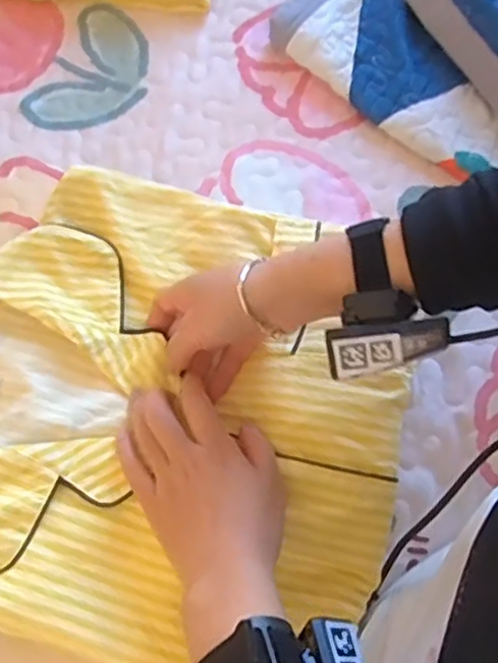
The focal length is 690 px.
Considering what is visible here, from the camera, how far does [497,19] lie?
535mm

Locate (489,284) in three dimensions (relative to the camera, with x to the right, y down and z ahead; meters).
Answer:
(0.136, -0.027, 0.395)

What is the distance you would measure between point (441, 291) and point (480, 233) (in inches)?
1.81

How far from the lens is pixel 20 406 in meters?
0.493

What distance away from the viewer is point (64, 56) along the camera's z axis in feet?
1.967

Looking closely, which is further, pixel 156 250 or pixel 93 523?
pixel 156 250

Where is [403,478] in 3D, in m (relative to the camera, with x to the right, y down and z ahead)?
(0.110, 0.104, 0.507)

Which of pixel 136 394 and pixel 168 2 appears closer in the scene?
pixel 136 394

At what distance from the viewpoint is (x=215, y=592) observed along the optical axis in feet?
1.272

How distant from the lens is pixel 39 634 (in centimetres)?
44.6

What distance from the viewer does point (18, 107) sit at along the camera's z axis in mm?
585

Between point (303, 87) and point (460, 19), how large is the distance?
137mm

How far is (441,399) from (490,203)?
7.42 inches

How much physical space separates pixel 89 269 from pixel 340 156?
22.4 centimetres

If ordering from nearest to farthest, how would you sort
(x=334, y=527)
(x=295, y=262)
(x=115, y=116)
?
(x=295, y=262) < (x=334, y=527) < (x=115, y=116)

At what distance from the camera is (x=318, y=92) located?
58.2 centimetres

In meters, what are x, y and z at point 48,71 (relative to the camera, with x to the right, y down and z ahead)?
(-0.179, -0.232, 0.597)

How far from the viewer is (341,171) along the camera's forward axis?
559 mm

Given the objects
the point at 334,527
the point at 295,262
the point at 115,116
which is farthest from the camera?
the point at 115,116

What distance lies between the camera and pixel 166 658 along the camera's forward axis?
0.448 metres

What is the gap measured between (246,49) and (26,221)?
0.812 ft

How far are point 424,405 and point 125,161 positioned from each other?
1.010 ft

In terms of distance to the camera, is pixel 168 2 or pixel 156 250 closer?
pixel 156 250
